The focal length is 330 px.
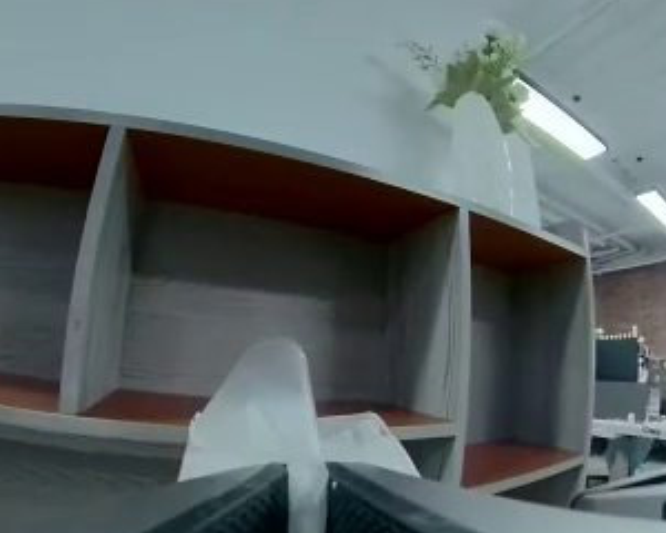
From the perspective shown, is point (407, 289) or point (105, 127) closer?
point (105, 127)

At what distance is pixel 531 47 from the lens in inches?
64.77

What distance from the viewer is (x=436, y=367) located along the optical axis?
30.8cm

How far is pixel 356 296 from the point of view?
1.311 feet

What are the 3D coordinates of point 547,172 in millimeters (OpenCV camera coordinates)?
(1881, -855, 2706)

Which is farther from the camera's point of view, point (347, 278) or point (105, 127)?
point (347, 278)

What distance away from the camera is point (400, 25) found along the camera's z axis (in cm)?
55.6

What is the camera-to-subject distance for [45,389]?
202mm

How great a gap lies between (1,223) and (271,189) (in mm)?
287

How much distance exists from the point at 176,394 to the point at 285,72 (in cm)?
42.3

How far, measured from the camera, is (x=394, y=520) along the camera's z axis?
0.211 feet

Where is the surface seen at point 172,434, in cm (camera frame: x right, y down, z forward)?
(-9.9, 10.3, 17.6)

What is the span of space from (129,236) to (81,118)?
11.4 centimetres

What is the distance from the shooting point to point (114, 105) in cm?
32.2

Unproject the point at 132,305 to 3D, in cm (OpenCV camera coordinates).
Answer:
(-19.9, 3.6, 29.6)

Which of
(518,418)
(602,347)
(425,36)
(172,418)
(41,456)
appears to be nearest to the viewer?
(172,418)

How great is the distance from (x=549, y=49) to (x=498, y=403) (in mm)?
2120

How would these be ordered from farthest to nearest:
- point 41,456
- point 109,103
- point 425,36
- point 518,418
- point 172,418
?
point 425,36, point 518,418, point 109,103, point 41,456, point 172,418

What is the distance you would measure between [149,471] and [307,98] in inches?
18.95

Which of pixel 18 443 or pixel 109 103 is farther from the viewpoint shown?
pixel 109 103

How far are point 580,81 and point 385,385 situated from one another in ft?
8.10

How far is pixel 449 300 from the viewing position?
1.021ft

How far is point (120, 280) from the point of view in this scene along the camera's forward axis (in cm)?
25.9
